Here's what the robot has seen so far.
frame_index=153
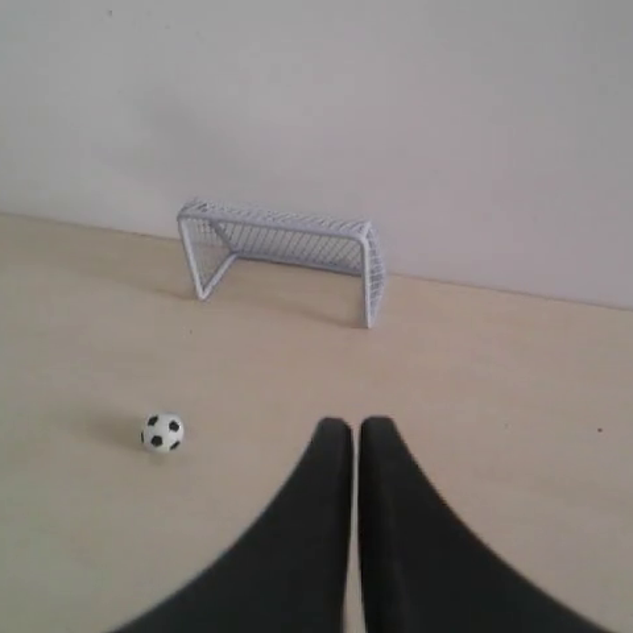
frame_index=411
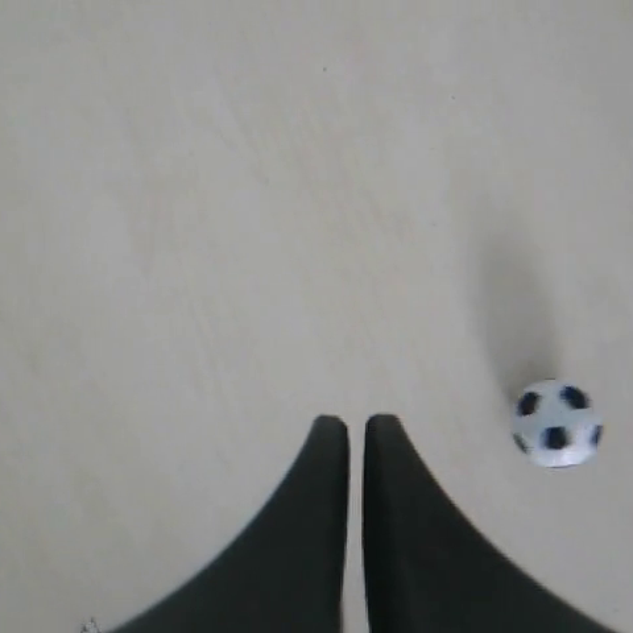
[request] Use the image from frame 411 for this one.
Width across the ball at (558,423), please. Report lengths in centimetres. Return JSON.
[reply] {"answer_cm": 3.7}
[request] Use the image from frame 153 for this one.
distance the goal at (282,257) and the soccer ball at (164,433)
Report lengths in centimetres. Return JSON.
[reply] {"answer_cm": 27.5}
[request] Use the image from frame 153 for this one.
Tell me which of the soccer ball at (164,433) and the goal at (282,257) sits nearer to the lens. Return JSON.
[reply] {"answer": "soccer ball"}
